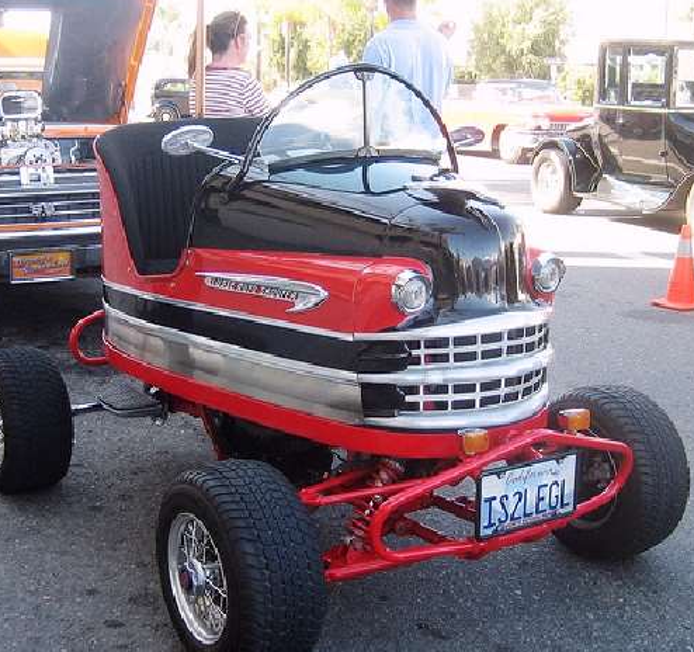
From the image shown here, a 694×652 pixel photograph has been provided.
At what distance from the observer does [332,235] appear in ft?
11.3

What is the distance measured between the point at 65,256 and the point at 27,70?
269 centimetres

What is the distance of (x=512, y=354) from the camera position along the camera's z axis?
3.46m

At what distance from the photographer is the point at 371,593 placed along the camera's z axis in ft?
12.6

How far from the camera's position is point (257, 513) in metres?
3.09

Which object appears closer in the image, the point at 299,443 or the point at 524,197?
the point at 299,443

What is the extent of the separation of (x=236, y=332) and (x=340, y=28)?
161ft

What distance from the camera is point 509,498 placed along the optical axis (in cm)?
327

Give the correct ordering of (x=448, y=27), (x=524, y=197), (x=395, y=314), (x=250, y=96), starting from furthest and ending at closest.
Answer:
(x=524, y=197)
(x=448, y=27)
(x=250, y=96)
(x=395, y=314)

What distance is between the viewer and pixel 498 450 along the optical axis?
3.30 meters

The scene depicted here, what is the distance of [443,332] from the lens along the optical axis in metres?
3.27

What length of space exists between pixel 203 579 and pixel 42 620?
65cm

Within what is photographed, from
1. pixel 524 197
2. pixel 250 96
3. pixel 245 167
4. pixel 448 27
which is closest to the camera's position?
pixel 245 167

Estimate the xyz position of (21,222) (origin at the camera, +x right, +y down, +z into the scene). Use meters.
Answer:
(-2.08, -0.66, 7.05)

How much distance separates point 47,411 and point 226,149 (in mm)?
1349

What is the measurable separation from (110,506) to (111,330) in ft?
2.41

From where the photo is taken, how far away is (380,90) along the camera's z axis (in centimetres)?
409

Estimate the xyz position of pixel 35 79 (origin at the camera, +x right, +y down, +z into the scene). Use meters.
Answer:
(-2.52, -2.00, 8.95)

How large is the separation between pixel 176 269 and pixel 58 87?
16.8 feet

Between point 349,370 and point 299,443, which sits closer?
point 349,370

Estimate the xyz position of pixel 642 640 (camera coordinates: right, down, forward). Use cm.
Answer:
(94, 99, 351)

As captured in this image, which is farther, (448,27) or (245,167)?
(448,27)

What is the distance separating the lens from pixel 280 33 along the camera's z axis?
54.9m
